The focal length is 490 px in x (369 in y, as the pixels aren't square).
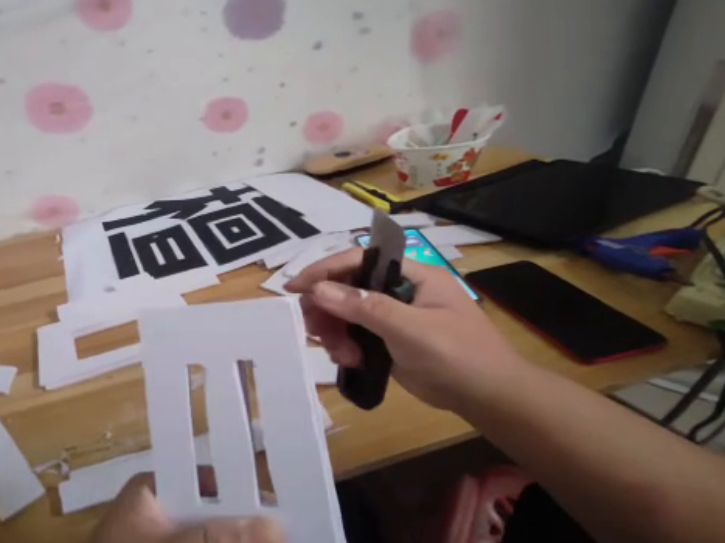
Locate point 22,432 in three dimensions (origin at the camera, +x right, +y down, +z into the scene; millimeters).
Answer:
(-270, 177, 354)

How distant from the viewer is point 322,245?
0.577 m

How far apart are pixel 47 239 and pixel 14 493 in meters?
0.481

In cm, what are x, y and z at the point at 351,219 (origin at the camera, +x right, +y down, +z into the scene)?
(-1.6, -8.9, 64.0)

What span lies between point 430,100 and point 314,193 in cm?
32.0

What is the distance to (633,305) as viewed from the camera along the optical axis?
0.514 metres

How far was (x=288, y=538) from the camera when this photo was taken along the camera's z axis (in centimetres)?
20.5

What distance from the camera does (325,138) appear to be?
819 millimetres

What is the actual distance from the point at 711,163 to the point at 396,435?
820 mm

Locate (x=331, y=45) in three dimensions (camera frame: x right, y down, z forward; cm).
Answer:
(-4.2, -45.1, 71.8)

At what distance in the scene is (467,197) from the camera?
0.787 metres

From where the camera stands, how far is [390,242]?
224 mm

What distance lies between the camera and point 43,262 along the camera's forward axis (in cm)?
58.5

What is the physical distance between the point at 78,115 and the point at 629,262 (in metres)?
0.668

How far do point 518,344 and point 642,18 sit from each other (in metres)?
0.921

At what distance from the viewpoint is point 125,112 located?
61.3 centimetres

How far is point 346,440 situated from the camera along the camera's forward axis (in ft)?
1.258
